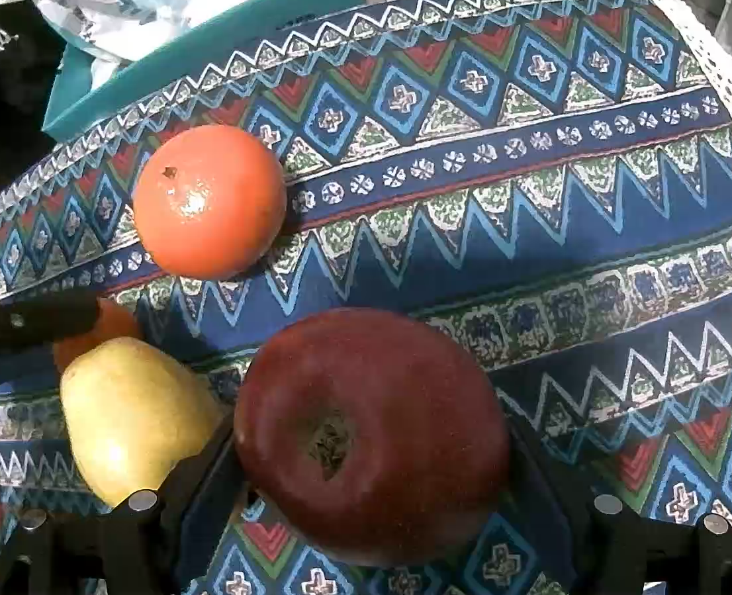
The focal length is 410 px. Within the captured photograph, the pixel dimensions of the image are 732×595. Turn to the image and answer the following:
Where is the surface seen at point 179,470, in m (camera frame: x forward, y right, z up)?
(0.084, -0.045, -0.041)

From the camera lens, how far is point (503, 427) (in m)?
0.094

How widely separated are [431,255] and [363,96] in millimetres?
89

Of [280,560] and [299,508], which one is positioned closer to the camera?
[299,508]

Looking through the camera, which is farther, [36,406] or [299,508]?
[36,406]

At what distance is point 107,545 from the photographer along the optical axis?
0.185 ft

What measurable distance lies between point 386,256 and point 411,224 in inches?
0.67

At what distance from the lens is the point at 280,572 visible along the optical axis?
0.133m

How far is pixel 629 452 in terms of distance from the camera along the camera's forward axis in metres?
0.118

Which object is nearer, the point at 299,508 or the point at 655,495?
the point at 299,508

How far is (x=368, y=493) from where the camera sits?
0.079 meters

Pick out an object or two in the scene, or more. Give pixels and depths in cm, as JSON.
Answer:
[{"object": "dark red apple", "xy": [373, 431], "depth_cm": 8.2}, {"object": "small orange", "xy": [118, 319], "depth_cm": 15.8}, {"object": "yellow pear", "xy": [135, 418], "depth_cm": 11.0}, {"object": "large orange", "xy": [211, 210], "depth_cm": 13.8}]

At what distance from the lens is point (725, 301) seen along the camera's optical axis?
0.114 m

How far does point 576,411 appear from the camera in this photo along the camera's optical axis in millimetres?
128

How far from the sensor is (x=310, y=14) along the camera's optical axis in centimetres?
30.3

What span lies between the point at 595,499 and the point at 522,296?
0.295 feet

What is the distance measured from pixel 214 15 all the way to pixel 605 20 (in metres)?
0.329

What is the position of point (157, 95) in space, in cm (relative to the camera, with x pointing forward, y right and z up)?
(20.0, -12.4, 12.2)
